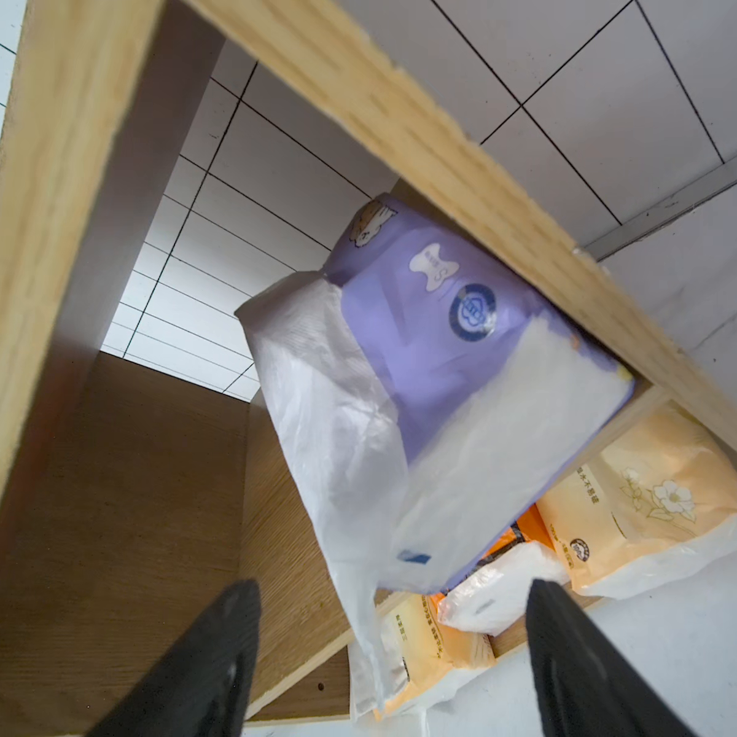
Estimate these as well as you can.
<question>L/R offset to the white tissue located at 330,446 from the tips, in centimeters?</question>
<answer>Left 2.0 cm.</answer>
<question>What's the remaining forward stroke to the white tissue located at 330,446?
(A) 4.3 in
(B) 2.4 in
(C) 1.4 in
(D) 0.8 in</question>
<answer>C</answer>
